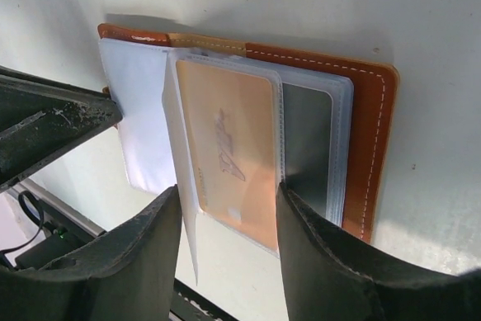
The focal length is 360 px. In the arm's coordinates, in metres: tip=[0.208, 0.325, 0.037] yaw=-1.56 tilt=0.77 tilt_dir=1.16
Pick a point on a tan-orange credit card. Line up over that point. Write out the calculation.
Tan-orange credit card: at (227, 98)
Where the gripper would land: (251, 177)
Gap right in the image ≈ -0.014 m
Gap up in the image ≈ 0.034 m
Image right, in the arm's axes = (cos(yaw), sin(yaw)) = (cos(-1.56), sin(-1.56)) = (0.011, -1.000)
Image up, in the arm's axes = (-sin(yaw), cos(yaw)) = (1.000, 0.011)
Move = gap right × image right + gap up × image up = -0.014 × (0.011, -1.000) + 0.034 × (1.000, 0.011) = (0.034, 0.014) m
Goal = tip + move = (0.208, 0.325) + (0.034, 0.014) = (0.242, 0.339) m
Distance to move = √(0.034² + 0.014²) = 0.037 m
Lined up before moving (within 0.02 m)? 0.037 ≥ 0.02, so no
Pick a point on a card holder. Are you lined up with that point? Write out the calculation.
Card holder: at (373, 76)
Where the gripper would land: (251, 177)
Gap right in the image ≈ 0.040 m
Gap up in the image ≈ 0.056 m
Image right, in the arm's axes = (cos(yaw), sin(yaw)) = (cos(-1.56), sin(-1.56)) = (0.011, -1.000)
Image up, in the arm's axes = (-sin(yaw), cos(yaw)) = (1.000, 0.011)
Move = gap right × image right + gap up × image up = 0.040 × (0.011, -1.000) + 0.056 × (1.000, 0.011) = (0.056, -0.039) m
Goal = tip + move = (0.208, 0.325) + (0.056, -0.039) = (0.264, 0.286) m
Distance to move = √(0.056² + (-0.039)²) = 0.068 m
Lined up (within 0.02 m)? 0.068 ≥ 0.02, so no
